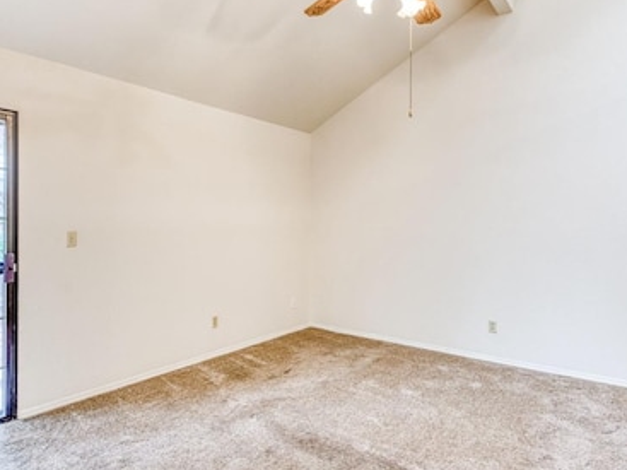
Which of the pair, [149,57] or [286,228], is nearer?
[149,57]

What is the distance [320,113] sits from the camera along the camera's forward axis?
5.23 meters

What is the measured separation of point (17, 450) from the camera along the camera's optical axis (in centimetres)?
265

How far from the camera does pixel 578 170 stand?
3839 mm

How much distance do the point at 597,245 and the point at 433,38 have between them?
2.52 meters

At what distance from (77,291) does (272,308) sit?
7.38 ft

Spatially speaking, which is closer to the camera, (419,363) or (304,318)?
(419,363)

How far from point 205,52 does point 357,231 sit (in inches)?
101

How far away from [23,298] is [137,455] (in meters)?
1.36

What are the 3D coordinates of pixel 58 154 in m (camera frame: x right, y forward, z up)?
(-1.84, 3.23, 0.58)

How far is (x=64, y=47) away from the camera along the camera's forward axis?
10.1ft

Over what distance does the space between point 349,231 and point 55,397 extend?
3304 millimetres

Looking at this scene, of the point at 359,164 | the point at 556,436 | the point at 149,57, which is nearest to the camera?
the point at 556,436

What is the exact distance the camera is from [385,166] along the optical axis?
4.98 meters

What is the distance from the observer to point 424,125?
468cm

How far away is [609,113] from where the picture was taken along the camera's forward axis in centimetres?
370

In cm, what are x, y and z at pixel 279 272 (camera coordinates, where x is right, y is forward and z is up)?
(-40, 522, -44)

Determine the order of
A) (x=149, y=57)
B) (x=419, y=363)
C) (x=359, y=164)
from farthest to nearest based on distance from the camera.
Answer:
1. (x=359, y=164)
2. (x=419, y=363)
3. (x=149, y=57)

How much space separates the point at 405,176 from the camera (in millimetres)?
4819

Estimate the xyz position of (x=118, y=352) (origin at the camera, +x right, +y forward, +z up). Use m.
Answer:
(-1.58, 3.63, -0.96)

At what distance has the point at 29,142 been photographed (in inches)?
121

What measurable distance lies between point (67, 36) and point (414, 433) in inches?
137

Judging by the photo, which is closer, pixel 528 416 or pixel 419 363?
pixel 528 416
